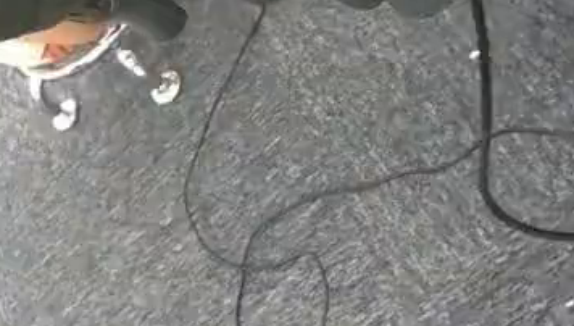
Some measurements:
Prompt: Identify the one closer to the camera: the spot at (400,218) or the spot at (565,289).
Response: The spot at (565,289) is nearer the lens.

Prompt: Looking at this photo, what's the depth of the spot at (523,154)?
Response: 0.659 m or so.

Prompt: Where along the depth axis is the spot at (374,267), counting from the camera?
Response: Roughly 0.696 m from the viewpoint.

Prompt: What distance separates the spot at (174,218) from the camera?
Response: That's 0.861 m.

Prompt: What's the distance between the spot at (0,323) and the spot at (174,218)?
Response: My estimate is 0.332 m.

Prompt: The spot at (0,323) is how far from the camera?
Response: 0.967 m, roughly.

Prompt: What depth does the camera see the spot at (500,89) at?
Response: Approximately 0.697 m.

